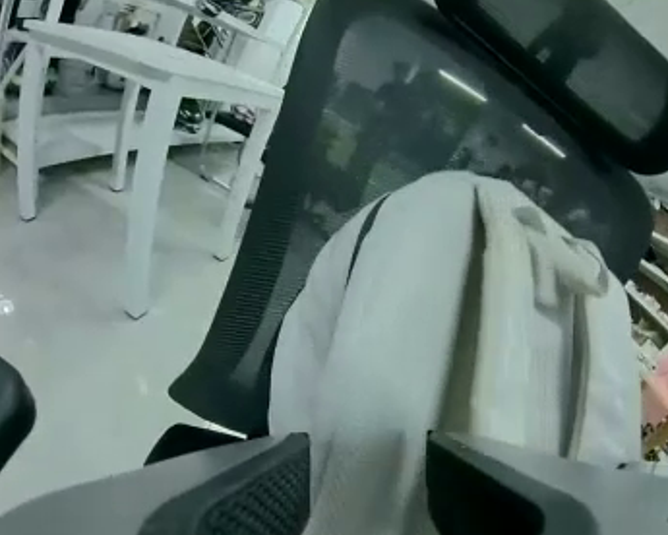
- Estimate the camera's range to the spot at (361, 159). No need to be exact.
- 10 in
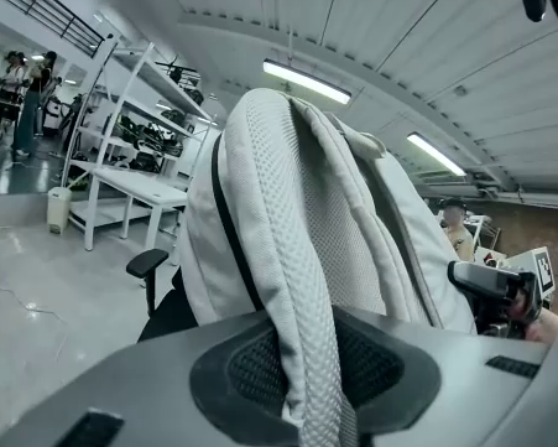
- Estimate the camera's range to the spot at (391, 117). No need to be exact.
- 94 in
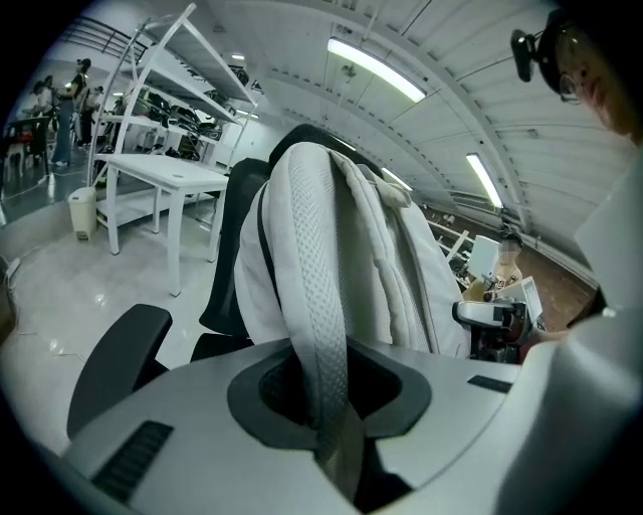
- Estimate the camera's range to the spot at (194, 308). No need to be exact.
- 33 in
